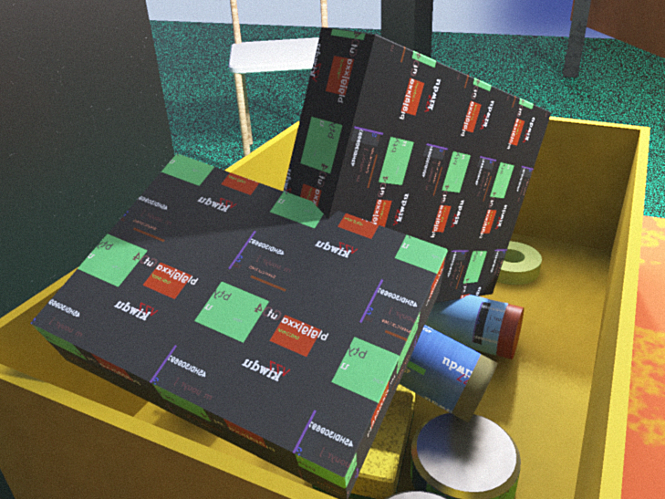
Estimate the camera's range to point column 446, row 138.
about 48.4 cm
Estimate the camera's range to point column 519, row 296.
about 69.5 cm
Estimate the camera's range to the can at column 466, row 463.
about 45.7 cm
